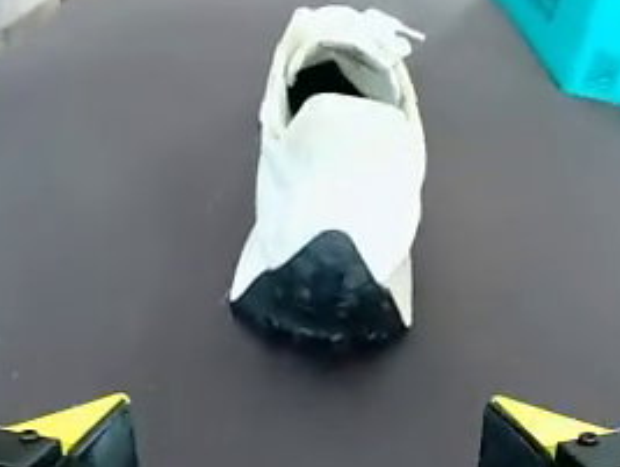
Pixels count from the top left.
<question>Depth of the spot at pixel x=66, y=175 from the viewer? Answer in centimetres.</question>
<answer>31.8 centimetres from the camera.</answer>
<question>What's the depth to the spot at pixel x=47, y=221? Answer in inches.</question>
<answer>Its depth is about 11.2 inches.</answer>
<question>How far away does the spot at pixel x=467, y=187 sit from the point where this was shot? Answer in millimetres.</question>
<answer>I'd say 332 millimetres.</answer>
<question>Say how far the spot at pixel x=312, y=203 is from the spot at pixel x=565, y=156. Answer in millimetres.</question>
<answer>It's about 289 millimetres.</answer>
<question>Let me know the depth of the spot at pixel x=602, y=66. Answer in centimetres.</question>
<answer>I'd estimate 42.1 centimetres.</answer>
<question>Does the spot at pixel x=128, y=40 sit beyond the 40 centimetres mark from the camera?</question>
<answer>yep</answer>
